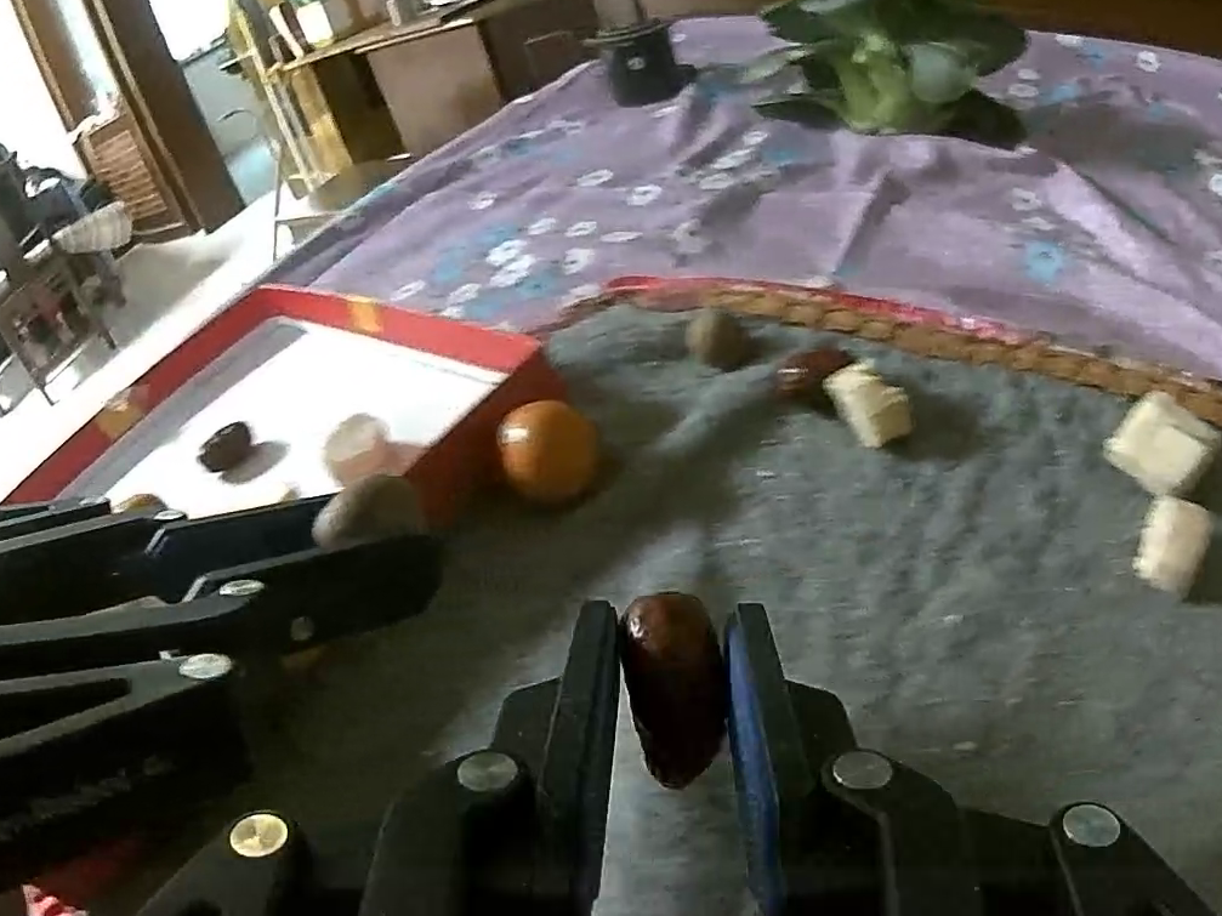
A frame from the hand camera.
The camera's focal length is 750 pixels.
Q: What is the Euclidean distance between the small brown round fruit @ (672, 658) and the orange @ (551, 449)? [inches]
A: 5.2 in
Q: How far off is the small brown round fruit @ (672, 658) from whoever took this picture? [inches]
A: 4.4 in
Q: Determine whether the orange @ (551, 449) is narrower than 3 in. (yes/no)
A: Yes
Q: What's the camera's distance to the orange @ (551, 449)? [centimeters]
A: 23.4 cm
